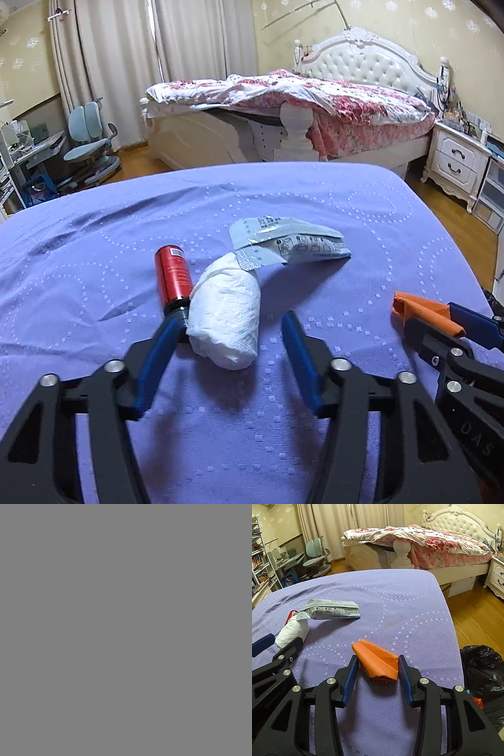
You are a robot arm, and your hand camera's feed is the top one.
Input: How far should the jaws open to grab the glossy red cylinder seen at (173, 277) (metres)?
Output: Around 0.023 m.
Input: Not the pixel distance, the real one: how far is the glossy red cylinder seen at (173, 277) from the crinkled printed packet seen at (292, 244) (metres)?
Output: Around 0.077 m.
